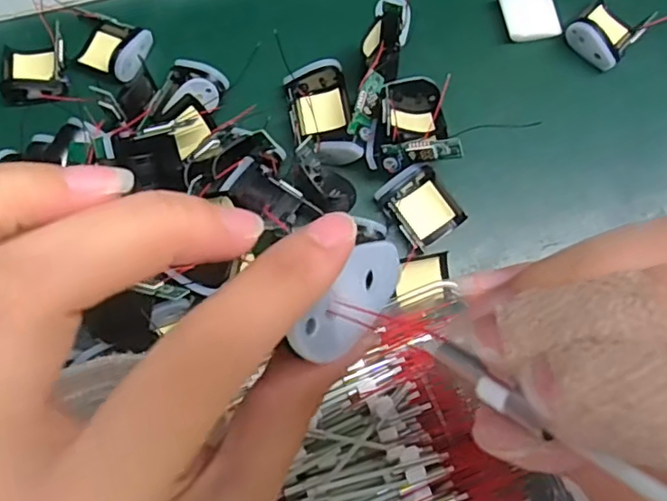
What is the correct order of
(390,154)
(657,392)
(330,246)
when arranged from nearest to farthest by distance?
(657,392), (330,246), (390,154)

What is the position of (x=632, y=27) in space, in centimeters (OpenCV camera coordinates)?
(19.3, -14.3, 36.5)

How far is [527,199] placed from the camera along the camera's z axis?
0.35m

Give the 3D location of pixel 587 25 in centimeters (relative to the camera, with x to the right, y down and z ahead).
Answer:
(15.6, -13.7, 34.7)

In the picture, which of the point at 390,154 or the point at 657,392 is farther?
the point at 390,154

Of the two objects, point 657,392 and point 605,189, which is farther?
point 605,189

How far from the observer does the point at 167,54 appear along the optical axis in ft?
1.21

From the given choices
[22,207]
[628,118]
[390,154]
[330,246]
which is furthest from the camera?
[628,118]

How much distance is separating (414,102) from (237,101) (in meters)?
0.11

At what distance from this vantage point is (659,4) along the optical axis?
0.36m

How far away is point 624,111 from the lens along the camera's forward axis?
36.2cm

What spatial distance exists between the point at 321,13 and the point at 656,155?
22.7 centimetres

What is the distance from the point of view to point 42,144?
1.087ft

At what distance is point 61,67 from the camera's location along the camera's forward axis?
1.167 feet

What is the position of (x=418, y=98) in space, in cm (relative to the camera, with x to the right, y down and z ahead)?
(5.1, -9.2, 34.8)

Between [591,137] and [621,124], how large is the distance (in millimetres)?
23

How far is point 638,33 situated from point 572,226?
0.13 metres

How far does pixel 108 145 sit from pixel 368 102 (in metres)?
0.15

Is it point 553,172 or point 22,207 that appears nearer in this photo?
point 22,207

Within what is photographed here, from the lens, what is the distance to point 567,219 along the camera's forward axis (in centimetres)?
34.7

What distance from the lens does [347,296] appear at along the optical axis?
13.6 centimetres

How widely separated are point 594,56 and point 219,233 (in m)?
0.33

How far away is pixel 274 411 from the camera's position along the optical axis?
0.466 ft
